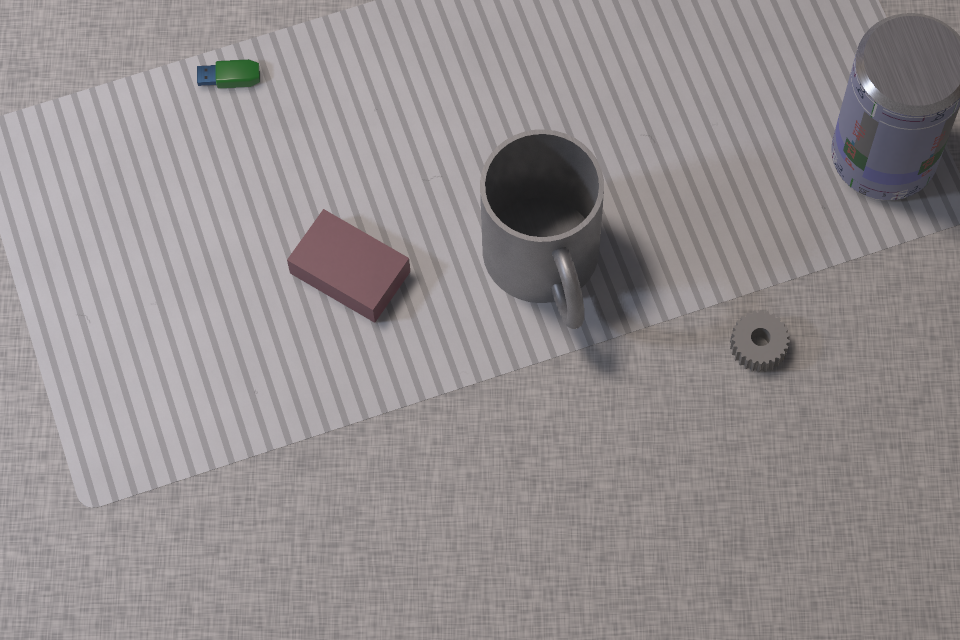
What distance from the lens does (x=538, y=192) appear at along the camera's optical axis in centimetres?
143.7

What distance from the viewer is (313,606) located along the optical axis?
1.354 meters

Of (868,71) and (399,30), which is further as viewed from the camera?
(399,30)

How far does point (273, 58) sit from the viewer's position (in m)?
1.488

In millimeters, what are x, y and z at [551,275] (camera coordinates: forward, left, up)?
(1385, -42, 26)

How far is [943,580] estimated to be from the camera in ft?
4.442

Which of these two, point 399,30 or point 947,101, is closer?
point 947,101

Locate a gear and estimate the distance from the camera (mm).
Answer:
[763, 330], 1402 mm

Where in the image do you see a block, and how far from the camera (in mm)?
[349,265], 1411 mm

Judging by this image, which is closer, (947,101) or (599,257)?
(947,101)

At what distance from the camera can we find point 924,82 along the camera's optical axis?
1338 mm

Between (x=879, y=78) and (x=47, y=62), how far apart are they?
1.717ft

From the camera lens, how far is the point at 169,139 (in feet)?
4.816

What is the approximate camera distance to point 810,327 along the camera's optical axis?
1414mm

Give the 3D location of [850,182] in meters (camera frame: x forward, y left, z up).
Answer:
(1.438, -0.226, 0.084)

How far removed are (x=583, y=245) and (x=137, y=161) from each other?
0.294 meters

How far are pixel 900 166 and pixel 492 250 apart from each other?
0.247 metres

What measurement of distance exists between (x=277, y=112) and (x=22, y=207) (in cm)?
16.8

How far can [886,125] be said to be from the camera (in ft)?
4.440
